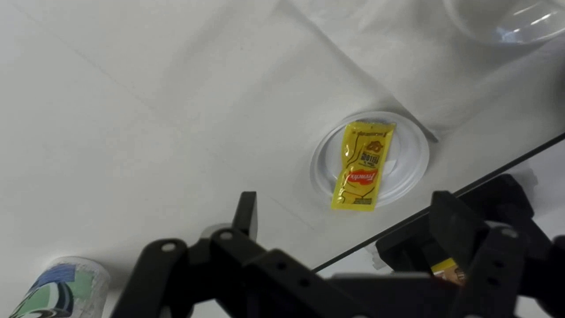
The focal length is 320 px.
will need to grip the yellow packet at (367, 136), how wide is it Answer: 33 millimetres.
